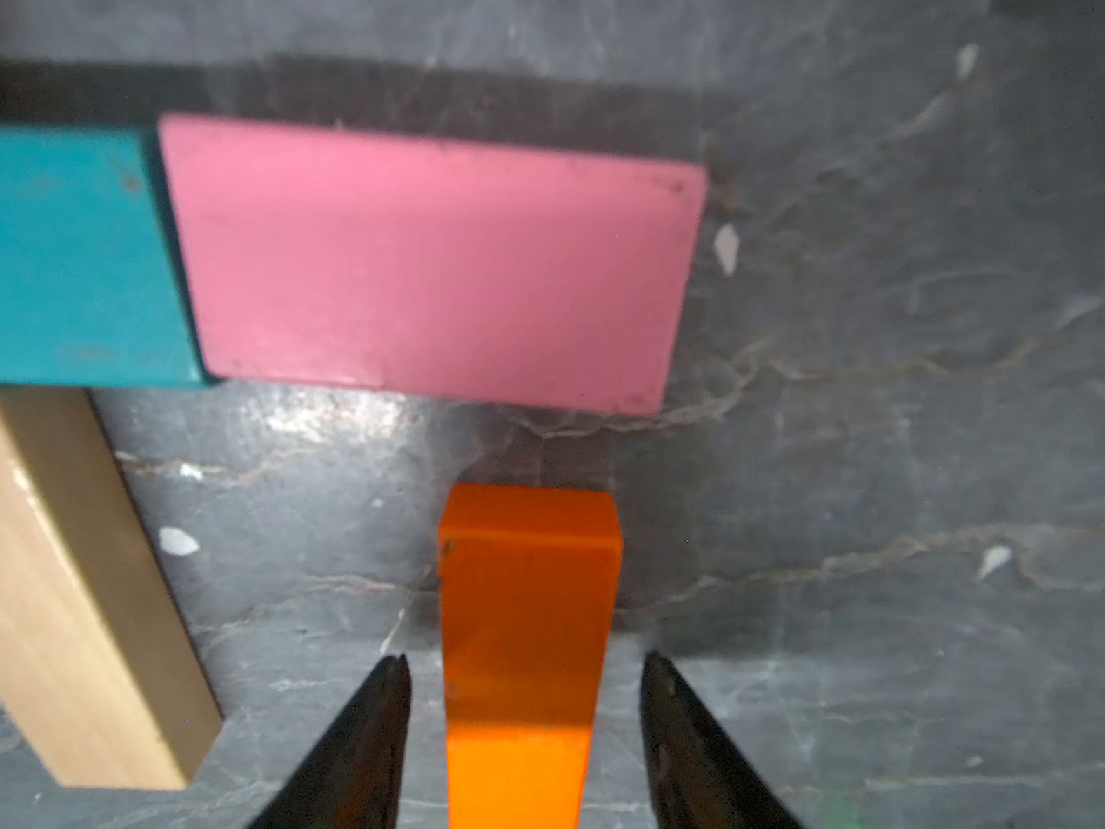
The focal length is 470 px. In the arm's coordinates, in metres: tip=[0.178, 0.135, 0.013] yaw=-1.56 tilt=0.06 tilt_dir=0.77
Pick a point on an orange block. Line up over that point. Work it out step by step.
Orange block: pixel (527, 585)
Going straight down, the gripper lands at: (539, 677)
Error right in the image ≈ -0.002 m
Error up in the image ≈ 0.029 m
Image right, in the arm's axes = (cos(yaw), sin(yaw)) = (cos(-1.56), sin(-1.56)) = (0.011, -1.000)
Image up, in the arm's axes = (-sin(yaw), cos(yaw)) = (1.000, 0.011)
Move = error right × image right + error up × image up = -0.002 × (0.011, -1.000) + 0.029 × (1.000, 0.011) = (0.029, 0.002) m
Target = tip + move = (0.178, 0.135) + (0.029, 0.002) = (0.207, 0.137) m
Distance to move = √(0.029² + 0.002²) = 0.029 m
Lined up before the move (within 0.02 m)? 0.029 ≥ 0.02, so no
